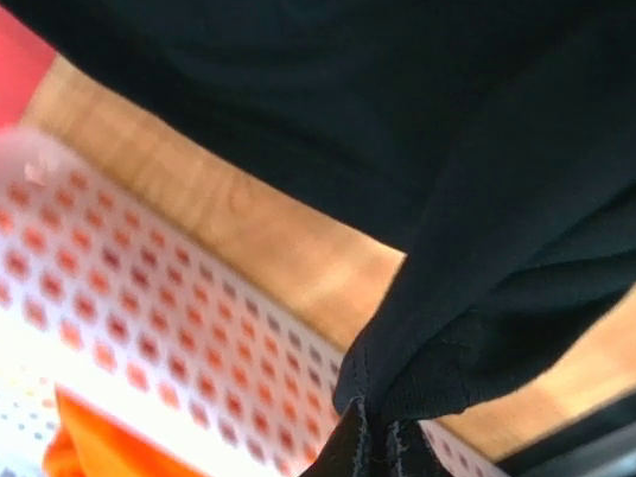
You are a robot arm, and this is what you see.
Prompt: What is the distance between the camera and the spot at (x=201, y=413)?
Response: around 219 mm

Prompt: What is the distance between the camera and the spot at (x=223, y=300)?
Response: around 274 mm

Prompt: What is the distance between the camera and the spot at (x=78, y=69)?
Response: around 258 mm

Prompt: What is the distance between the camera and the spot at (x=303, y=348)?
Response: around 289 mm

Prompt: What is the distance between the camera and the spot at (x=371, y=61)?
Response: around 241 mm

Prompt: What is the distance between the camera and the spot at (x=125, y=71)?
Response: around 257 mm

